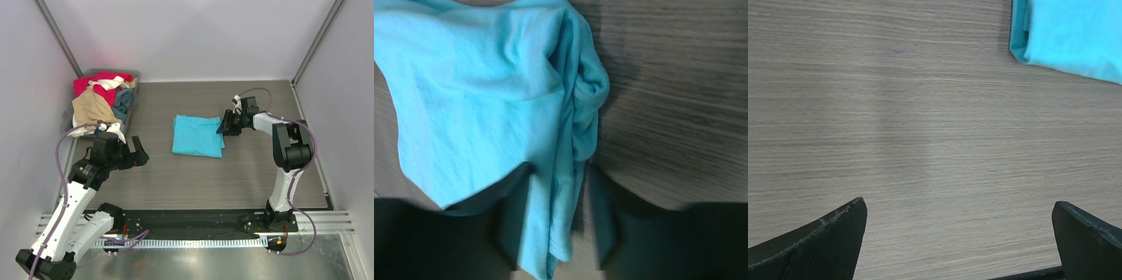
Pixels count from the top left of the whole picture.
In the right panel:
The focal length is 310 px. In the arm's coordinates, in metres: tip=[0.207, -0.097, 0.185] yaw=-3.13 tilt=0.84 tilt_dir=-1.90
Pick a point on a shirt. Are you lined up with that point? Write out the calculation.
Shirt: at (1100, 26)
Going straight down, the gripper lands at: (902, 169)
Offset right in the picture ≈ 0.216 m
Offset up in the picture ≈ 0.155 m
Picture right, in the arm's axes = (cos(yaw), sin(yaw)) = (cos(-3.13), sin(-3.13)) = (-1.000, -0.012)
Picture up, in the arm's axes = (-sin(yaw), cos(yaw)) = (0.012, -1.000)
Move = offset right × picture right + offset up × picture up = 0.216 × (-1.000, -0.012) + 0.155 × (0.012, -1.000) = (-0.214, -0.158) m
Goal = tip + move = (0.207, -0.097) + (-0.214, -0.158) = (-0.007, -0.255) m
Length of the move = √((-0.214)² + (-0.158)²) = 0.266 m
Lined up (within 0.02 m)? 0.266 ≥ 0.02, so no
